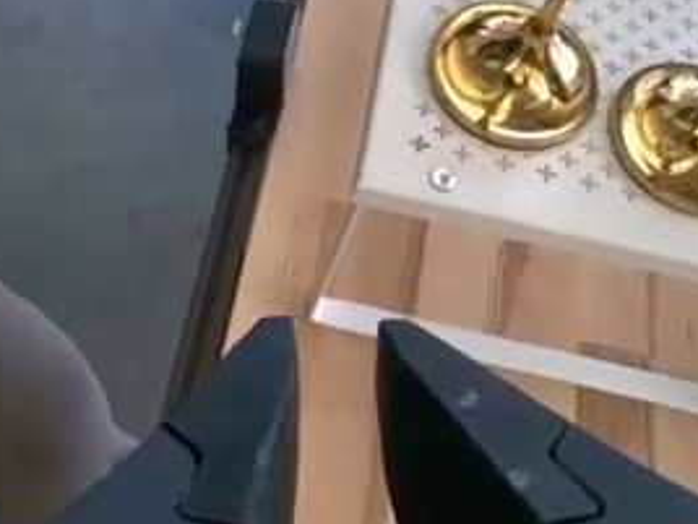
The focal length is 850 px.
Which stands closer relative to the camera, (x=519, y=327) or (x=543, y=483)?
(x=543, y=483)

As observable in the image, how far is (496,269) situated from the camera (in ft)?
1.56

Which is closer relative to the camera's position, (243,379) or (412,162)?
(243,379)

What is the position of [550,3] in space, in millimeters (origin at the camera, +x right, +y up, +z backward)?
(70, 90, -297)

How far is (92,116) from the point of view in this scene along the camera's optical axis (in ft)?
4.52

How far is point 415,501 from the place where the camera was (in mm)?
90

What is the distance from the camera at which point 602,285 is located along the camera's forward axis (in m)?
0.48

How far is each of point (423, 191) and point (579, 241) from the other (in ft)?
0.20

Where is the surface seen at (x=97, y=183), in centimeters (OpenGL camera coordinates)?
(-40.8, 12.7, -133.3)

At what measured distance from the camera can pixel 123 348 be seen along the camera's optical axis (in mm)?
1241

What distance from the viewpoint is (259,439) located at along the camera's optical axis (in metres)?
0.07

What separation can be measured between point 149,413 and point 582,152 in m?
1.00

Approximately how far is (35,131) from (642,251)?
1.22m

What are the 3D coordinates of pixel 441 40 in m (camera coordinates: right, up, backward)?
(0.035, 0.086, -0.326)

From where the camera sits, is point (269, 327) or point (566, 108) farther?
point (566, 108)

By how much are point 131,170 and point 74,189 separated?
97mm

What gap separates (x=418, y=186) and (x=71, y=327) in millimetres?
1036

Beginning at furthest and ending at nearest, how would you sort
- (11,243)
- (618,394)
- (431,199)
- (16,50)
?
(16,50), (11,243), (618,394), (431,199)

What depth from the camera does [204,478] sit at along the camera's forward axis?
0.07m

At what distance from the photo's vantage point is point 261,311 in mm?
442

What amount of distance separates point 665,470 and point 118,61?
1.22 metres

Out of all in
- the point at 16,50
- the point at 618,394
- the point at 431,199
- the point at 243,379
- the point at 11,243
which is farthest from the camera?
the point at 16,50

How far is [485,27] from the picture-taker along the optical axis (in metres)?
0.33
